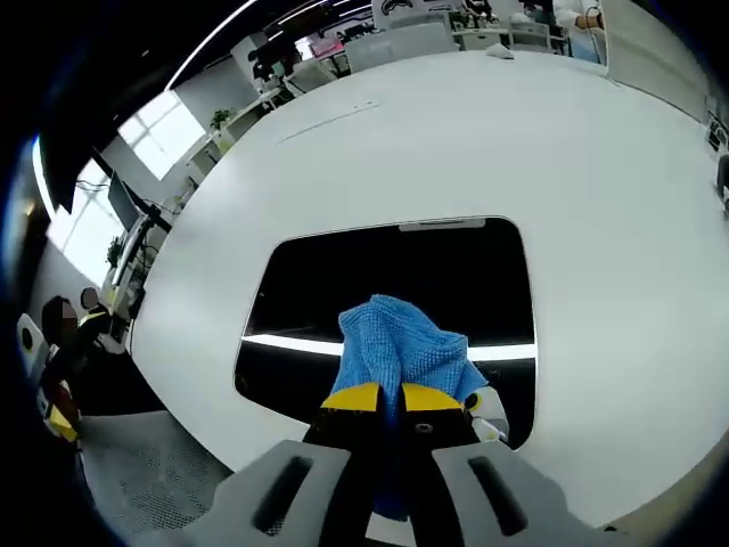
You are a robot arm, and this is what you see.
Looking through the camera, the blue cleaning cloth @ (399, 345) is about 12.0 cm away.
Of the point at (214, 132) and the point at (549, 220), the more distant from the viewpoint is the point at (214, 132).
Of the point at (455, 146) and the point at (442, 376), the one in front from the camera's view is the point at (442, 376).
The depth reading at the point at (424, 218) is 19.4 cm.
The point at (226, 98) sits 333.8 cm from the camera.
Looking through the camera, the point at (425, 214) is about 19.6 cm away.
